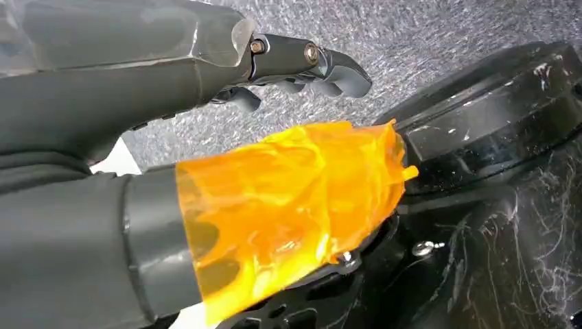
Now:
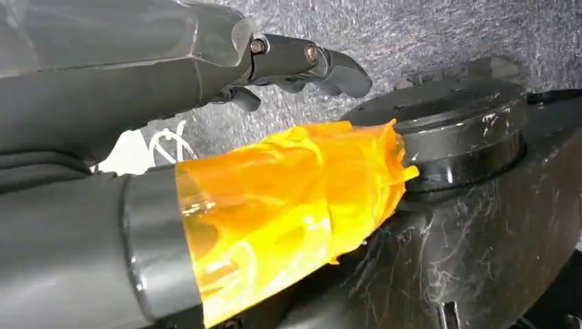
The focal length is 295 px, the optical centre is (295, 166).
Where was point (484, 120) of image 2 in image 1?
[536, 72]
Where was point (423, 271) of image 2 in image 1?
[528, 272]
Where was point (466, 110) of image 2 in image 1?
[509, 69]
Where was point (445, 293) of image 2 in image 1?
[568, 299]
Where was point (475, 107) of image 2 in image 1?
[519, 65]
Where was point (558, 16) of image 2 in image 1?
[550, 12]
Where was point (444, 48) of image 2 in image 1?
[445, 69]
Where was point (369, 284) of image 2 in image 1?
[469, 292]
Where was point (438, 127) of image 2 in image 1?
[483, 94]
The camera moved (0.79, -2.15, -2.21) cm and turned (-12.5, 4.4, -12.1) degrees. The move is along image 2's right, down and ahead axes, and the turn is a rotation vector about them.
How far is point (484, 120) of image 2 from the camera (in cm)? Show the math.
Match in image 1: (536, 72)
Lens distortion: small
Corrected for the turn = (536, 72) rotated by (12.5, -4.4, 12.1) degrees = (538, 57)
Shift in y = 57 - 120 = -63 px
Pixels from centre = 57 - 166 = -109 px
Depth = (focal length * move down - pixels from centre * move ahead) / shift = (295 * (-2.15) - (-109) * (-2.21)) / (-63) = (-634.25 - 240.89) / (-63) = -875.14 / (-63) = 13.9 cm
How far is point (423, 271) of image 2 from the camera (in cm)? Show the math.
Match in image 1: (528, 272)
Lens distortion: small
Corrected for the turn = (528, 272) rotated by (12.5, -4.4, 12.1) degrees = (463, 239)
Shift in x = 463 - 423 = 40 px
Pixels from centre = 463 - 295 = 168 px
Depth = (focal length * move right - pixels from centre * move ahead) / shift = (295 * 0.79 - 168 * (-2.21)) / 40 = (233.05 - (-371.28)) / 40 = 604.33 / 40 = 15.1 cm
